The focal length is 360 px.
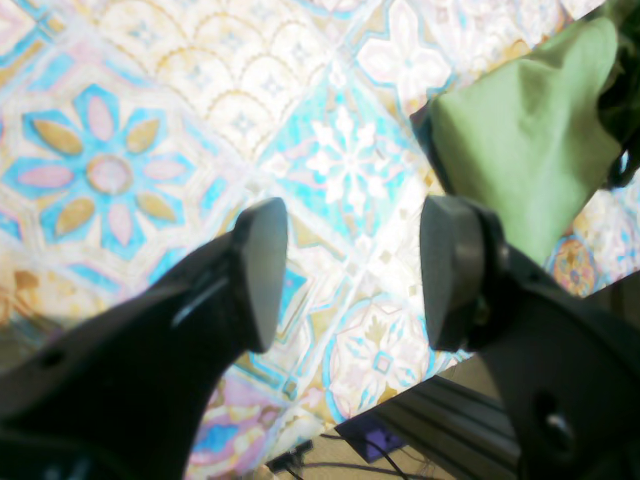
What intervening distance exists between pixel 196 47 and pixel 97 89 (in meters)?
0.050

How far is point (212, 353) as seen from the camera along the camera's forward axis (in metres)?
0.086

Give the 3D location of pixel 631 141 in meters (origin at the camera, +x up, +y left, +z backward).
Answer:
(0.099, -0.311, -0.325)

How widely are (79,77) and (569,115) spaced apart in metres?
0.339

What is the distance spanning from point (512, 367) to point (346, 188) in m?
0.160

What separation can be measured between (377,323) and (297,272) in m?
0.065

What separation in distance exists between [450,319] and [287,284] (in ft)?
0.424

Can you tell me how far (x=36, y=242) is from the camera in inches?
6.17

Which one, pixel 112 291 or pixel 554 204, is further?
pixel 554 204

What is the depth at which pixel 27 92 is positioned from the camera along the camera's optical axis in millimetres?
158

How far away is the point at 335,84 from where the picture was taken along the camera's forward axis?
0.729 feet

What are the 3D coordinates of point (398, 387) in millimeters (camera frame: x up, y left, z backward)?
(-99, -53, -236)

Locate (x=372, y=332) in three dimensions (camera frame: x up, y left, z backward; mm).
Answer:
(-59, -34, -228)

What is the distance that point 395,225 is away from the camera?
238mm

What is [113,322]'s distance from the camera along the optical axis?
68 millimetres

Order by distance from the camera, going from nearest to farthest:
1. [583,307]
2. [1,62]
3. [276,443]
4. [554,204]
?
[583,307] < [1,62] < [276,443] < [554,204]

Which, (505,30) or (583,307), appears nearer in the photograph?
(583,307)

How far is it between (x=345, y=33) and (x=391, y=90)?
4.5 centimetres

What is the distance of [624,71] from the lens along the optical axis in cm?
31.6

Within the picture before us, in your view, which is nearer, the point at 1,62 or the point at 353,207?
the point at 1,62

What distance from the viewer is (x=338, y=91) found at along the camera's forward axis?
0.732ft

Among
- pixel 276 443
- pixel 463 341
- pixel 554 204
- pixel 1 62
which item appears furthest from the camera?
pixel 554 204

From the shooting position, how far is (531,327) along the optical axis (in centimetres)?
7.0
